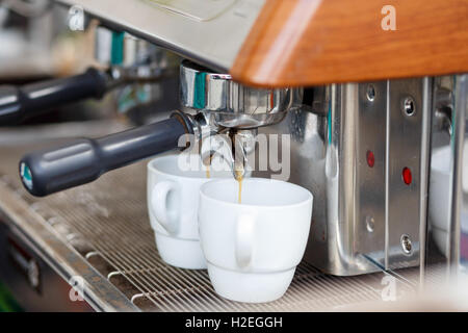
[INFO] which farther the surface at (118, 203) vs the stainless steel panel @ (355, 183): The surface at (118, 203)
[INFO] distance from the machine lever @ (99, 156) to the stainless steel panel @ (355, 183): 165 mm
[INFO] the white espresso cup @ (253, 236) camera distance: 697 mm
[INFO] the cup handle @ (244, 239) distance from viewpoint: 693 mm
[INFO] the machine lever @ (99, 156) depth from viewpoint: 694 mm
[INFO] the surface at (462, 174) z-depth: 690 mm
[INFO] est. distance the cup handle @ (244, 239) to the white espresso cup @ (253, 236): 6 mm
